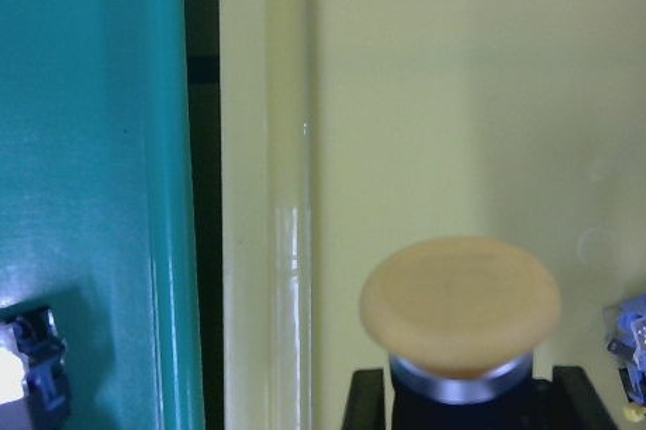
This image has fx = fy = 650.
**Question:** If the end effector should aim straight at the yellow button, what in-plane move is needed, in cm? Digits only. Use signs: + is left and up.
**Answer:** 0.3, 3.1

